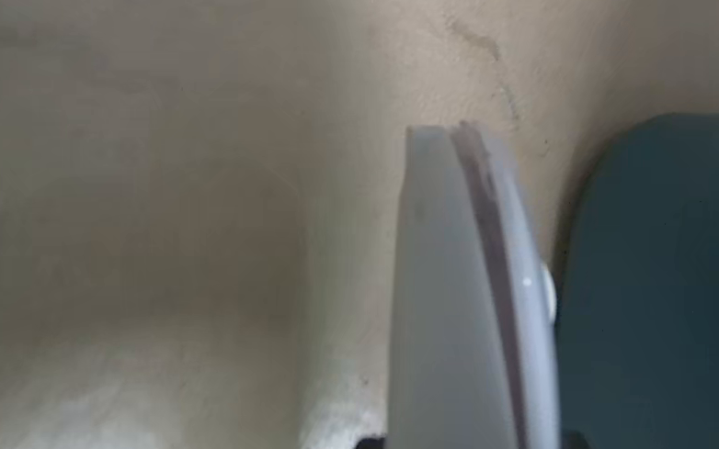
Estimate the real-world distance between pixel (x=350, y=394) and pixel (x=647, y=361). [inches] 2.6 in
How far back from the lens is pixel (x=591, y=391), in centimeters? 15.6 cm
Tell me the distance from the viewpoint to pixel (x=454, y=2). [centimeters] 13.7 cm
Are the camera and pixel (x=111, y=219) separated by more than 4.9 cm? yes
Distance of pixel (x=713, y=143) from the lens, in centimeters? 13.9 cm
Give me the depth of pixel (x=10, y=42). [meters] 0.101 m
